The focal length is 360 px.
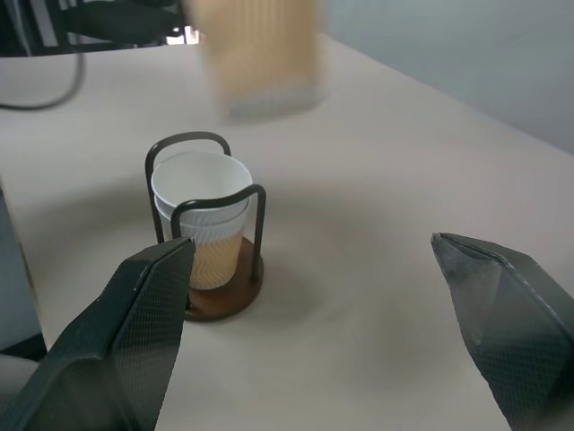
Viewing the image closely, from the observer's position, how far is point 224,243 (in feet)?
0.869

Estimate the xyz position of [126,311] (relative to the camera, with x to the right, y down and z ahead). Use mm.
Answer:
(-28, 17, 63)

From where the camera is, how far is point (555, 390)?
6.1cm

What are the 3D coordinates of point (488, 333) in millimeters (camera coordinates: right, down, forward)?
(45, 26, 76)

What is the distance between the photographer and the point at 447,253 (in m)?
0.093

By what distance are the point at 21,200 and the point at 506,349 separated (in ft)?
1.475

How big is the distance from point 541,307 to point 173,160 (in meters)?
0.247

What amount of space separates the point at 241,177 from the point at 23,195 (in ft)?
0.918

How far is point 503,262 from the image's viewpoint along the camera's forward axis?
0.073 metres

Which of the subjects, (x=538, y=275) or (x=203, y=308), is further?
(x=203, y=308)

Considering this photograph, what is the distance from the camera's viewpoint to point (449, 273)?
0.093 metres

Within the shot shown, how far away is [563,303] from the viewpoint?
64mm

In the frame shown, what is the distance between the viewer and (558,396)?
2.43 inches

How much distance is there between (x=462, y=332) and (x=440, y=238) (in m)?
0.025

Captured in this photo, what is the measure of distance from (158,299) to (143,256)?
11mm

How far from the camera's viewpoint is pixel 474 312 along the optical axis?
8.1 cm

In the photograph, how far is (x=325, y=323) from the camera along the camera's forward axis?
0.306 m

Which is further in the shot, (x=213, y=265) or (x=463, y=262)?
(x=213, y=265)

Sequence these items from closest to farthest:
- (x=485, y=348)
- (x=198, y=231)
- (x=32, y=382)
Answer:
(x=32, y=382) < (x=485, y=348) < (x=198, y=231)

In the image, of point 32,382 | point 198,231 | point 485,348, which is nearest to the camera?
point 32,382

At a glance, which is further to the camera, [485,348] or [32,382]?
[485,348]

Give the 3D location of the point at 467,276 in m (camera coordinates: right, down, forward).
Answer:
(0.044, 0.014, 0.084)
